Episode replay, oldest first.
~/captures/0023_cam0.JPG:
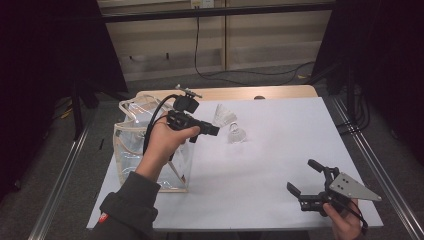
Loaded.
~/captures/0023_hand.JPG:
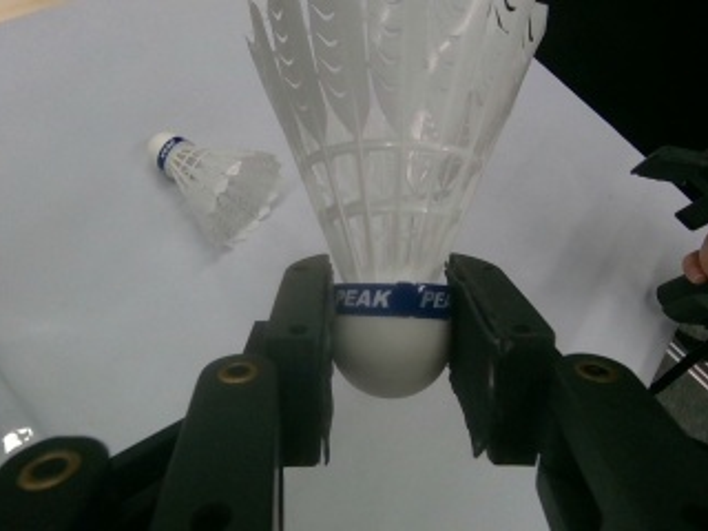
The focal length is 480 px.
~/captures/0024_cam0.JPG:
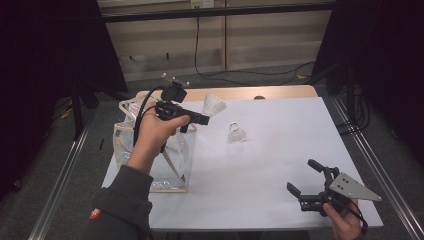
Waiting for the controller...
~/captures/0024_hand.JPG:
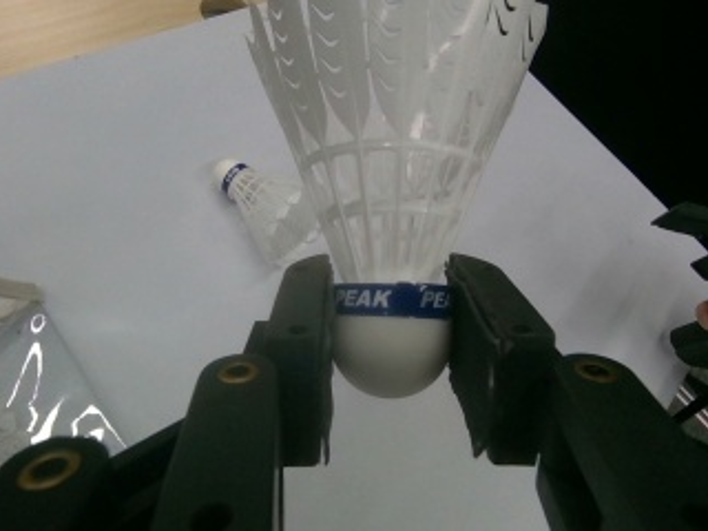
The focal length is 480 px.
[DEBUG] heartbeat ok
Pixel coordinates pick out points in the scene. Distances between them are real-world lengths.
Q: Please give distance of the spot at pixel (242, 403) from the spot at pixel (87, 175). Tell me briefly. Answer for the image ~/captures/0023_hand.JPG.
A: They're about 281 mm apart.
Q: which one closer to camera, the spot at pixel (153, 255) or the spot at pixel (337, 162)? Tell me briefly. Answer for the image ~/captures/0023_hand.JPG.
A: The spot at pixel (337, 162), by the look of it.
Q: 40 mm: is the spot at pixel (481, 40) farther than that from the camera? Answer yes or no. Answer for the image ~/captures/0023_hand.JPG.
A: yes
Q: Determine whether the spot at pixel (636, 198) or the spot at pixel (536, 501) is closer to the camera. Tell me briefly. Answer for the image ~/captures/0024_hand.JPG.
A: Going with the spot at pixel (536, 501).
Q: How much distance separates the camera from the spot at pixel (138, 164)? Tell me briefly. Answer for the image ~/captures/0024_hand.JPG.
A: Around 326 mm.
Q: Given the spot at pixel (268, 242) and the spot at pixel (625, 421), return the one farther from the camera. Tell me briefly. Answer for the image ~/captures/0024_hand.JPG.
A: It would be the spot at pixel (268, 242).
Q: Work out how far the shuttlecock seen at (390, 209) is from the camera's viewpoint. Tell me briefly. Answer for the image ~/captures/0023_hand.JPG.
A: The camera is 77 mm from the shuttlecock seen at (390, 209).
